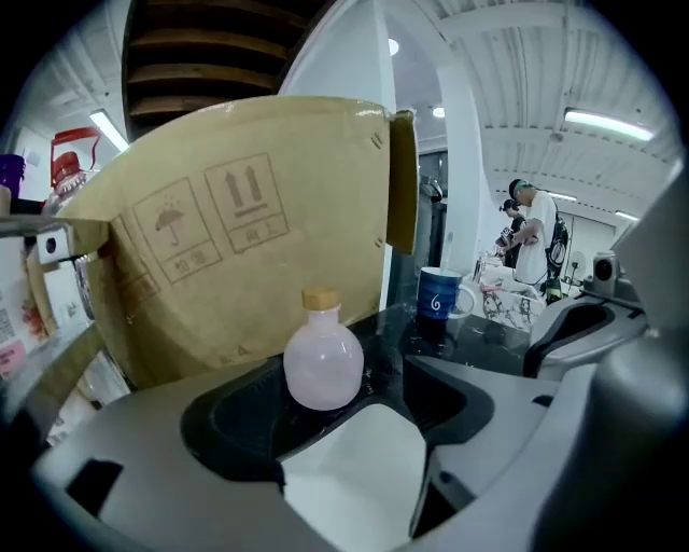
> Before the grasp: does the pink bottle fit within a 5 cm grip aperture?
No
